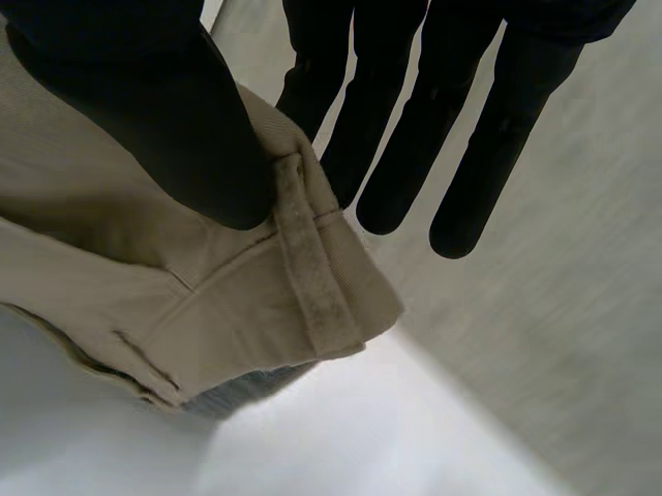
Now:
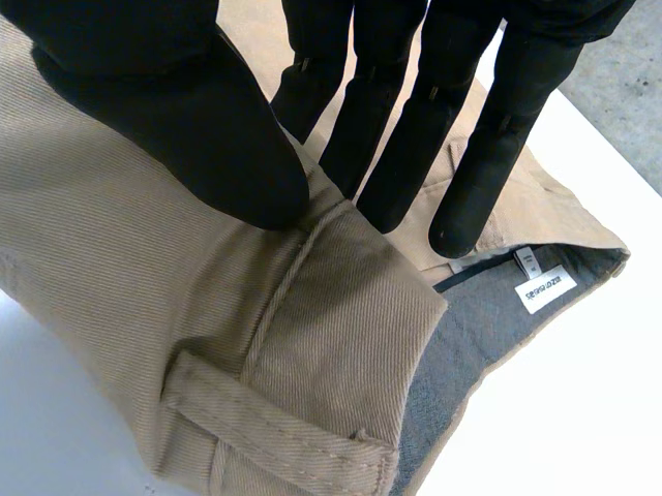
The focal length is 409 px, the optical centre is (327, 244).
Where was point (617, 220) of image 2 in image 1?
[400, 468]
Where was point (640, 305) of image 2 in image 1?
out of view
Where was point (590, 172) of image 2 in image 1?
[387, 412]
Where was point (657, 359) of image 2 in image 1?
out of view
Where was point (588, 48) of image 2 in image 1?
[394, 287]
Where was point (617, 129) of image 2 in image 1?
[430, 352]
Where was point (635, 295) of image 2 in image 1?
out of view
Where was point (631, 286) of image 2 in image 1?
out of view
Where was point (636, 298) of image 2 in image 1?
out of view
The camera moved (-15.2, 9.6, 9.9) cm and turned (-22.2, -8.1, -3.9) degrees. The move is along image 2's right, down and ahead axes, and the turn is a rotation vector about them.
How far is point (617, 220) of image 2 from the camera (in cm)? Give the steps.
Same point in image 1: (400, 468)
Lens distortion: small
Without the rotation = (400, 468) rotated by (22.2, 8.1, 3.9) degrees = (440, 300)
Shift in x = 440 - 617 = -177 px
Pixels from centre = 440 - 327 = 113 px
Depth = (focal length * move right - pixels from centre * move ahead) / shift = (409 * (-15.2) - 113 * 9.9) / (-177) = (-6216.8 - 1118.7) / (-177) = -7335.5 / (-177) = 41.4 cm
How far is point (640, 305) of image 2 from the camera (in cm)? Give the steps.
Same point in image 1: out of view, so can't triangulate
Estimated depth ≈ 32.1 cm
